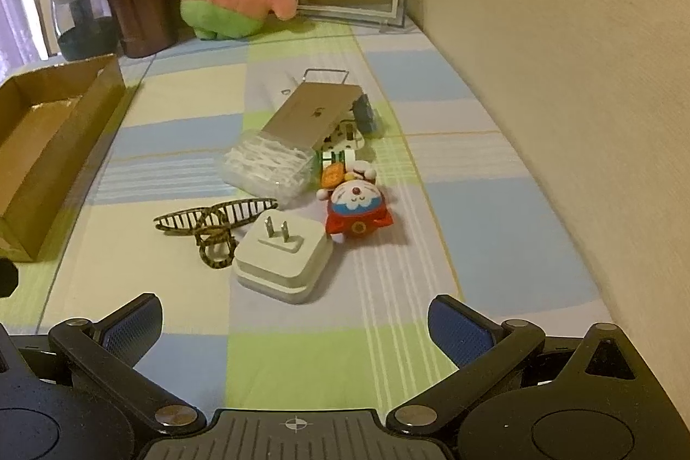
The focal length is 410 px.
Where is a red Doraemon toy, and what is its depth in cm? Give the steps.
Pixel: (355, 209)
Opposite edges: (327, 205), (381, 192)
Apparent size = √((381 − 327)² + (205 − 192)²) = 56 px
Physical size ≈ 4.2 cm
Distance = focal length × physical size / apparent size = 410 × 4.2 / 56 = 30.8 cm
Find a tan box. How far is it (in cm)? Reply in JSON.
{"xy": [0, 182], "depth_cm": 43.9}
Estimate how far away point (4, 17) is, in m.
1.355
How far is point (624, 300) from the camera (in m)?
0.228
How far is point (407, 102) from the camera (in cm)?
47.1
